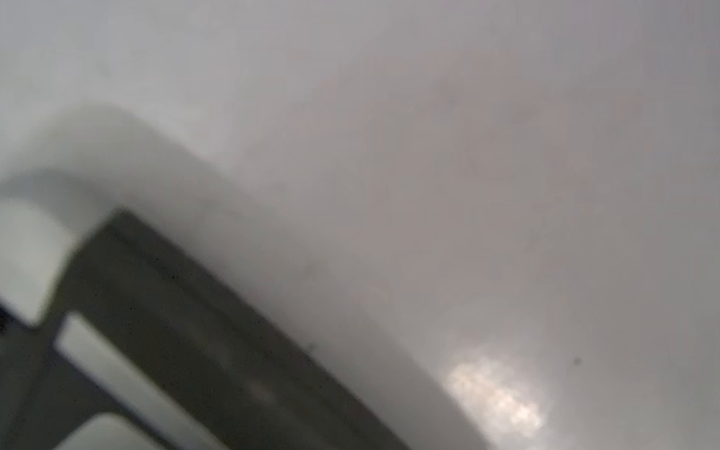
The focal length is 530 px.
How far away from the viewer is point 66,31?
4.6cm

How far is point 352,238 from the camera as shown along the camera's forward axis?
0.173 feet

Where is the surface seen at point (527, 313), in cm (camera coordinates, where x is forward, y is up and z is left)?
(5.6, -0.9, -1.8)

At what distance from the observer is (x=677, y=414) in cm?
6.2

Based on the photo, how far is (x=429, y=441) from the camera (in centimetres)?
6.6

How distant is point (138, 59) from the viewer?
4.6 cm

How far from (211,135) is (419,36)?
1.9 cm

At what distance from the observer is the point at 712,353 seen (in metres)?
0.058

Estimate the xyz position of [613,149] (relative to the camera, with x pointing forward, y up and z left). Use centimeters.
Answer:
(4.8, 0.6, -2.3)

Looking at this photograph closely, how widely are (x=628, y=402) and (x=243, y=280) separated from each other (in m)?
0.048

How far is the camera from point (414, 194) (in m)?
0.050

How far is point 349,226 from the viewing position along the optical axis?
2.05 inches

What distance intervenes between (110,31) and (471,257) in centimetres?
3.5

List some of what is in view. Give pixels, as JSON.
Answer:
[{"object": "chrome-rimmed key", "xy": [187, 441]}]
